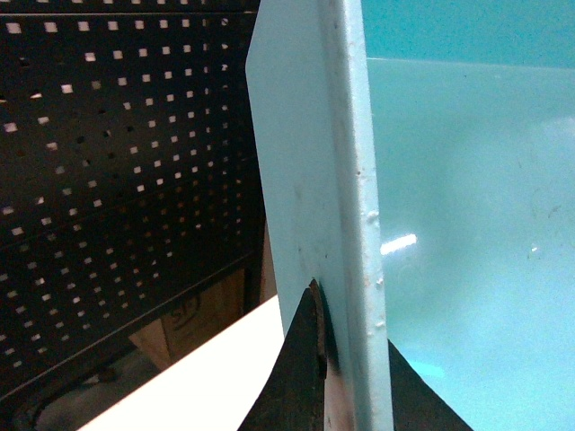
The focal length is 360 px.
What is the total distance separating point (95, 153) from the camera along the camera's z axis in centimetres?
53.8

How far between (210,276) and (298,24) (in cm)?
98.4

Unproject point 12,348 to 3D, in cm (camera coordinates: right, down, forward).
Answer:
(-46.3, 20.3, 58.7)

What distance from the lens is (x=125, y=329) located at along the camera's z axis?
76.0 cm

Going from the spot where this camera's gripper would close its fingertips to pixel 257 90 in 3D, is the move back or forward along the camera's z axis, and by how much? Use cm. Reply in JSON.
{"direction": "forward", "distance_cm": 3.1}

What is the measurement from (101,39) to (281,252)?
1.564 ft

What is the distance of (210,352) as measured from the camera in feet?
1.783

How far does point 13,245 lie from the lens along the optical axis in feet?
1.724

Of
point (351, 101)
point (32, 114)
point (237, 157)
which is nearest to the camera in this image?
point (351, 101)

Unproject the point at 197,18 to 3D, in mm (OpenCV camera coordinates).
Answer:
(-147, -305, 534)

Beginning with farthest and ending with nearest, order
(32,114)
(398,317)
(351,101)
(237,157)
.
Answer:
1. (237,157)
2. (32,114)
3. (398,317)
4. (351,101)

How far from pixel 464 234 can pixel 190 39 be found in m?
0.523

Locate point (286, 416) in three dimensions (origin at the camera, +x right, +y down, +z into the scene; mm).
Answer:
(-2, 32, 61)

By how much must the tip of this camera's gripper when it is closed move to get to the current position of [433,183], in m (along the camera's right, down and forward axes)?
(0.058, -0.043, 0.078)

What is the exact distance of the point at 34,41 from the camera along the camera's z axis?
41.2cm

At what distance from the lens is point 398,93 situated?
171 millimetres

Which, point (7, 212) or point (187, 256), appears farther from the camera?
point (187, 256)

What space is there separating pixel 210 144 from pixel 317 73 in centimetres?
66.4

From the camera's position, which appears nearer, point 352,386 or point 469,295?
point 352,386

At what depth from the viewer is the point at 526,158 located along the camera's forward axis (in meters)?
0.199

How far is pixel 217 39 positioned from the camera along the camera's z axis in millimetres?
580

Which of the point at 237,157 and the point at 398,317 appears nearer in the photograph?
the point at 398,317

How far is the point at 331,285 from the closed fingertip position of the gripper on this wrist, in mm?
21

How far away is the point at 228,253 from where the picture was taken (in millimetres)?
1060

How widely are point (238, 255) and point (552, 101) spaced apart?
1008 mm

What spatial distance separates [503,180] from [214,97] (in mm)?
544

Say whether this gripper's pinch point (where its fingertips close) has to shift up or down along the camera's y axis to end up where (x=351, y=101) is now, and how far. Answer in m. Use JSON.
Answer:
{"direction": "up", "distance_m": 0.042}
